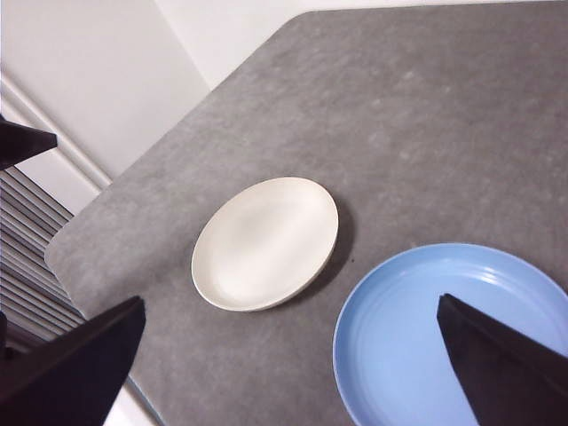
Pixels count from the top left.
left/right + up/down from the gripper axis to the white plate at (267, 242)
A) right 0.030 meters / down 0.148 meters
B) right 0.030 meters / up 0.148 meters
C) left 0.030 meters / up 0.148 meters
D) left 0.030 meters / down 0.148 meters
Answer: D) left 0.030 meters / down 0.148 meters
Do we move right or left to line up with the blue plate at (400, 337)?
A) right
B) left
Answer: A) right
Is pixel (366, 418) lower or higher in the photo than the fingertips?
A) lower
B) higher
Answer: A) lower
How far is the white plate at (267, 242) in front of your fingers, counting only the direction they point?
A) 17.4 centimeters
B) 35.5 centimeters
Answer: B) 35.5 centimeters
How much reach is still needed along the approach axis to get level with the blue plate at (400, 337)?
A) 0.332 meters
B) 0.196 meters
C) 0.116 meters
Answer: B) 0.196 meters
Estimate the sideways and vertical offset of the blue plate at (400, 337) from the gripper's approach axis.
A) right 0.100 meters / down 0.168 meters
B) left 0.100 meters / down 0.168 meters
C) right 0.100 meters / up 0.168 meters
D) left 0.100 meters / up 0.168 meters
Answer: A) right 0.100 meters / down 0.168 meters
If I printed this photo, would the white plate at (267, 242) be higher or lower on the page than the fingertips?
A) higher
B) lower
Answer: A) higher
